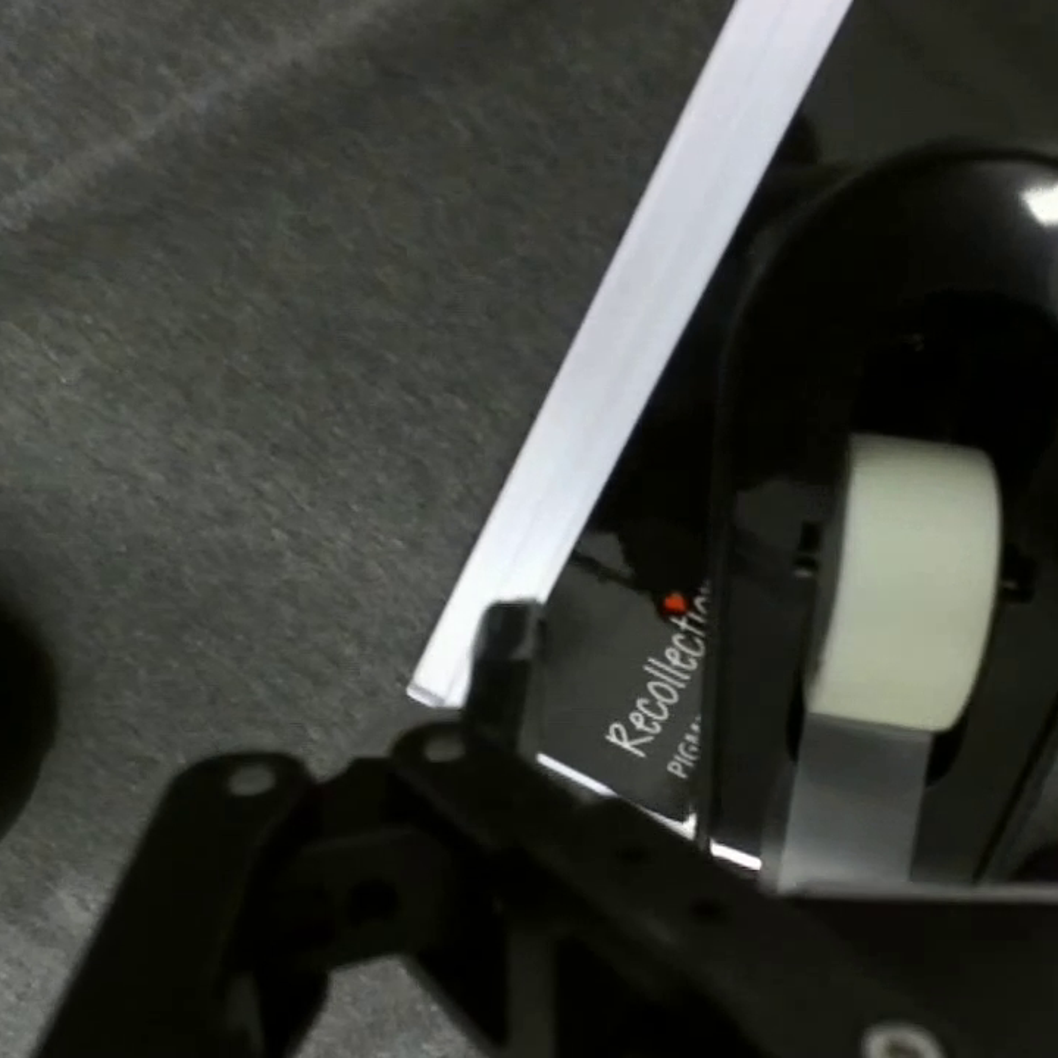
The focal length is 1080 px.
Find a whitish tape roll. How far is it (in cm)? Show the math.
Location: (900, 648)
Endpoints: (887, 724), (935, 444)
Span in the image = √((935 - 887)² + (724 - 444)²) = 284 px
Actual span ≈ 3.9 cm
Distance from the camera = focal length × actual span / span in the image = 1080 × 3.9 / 284 = 14.8 cm
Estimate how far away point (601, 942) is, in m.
0.085
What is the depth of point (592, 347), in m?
0.208
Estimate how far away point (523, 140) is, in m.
0.211
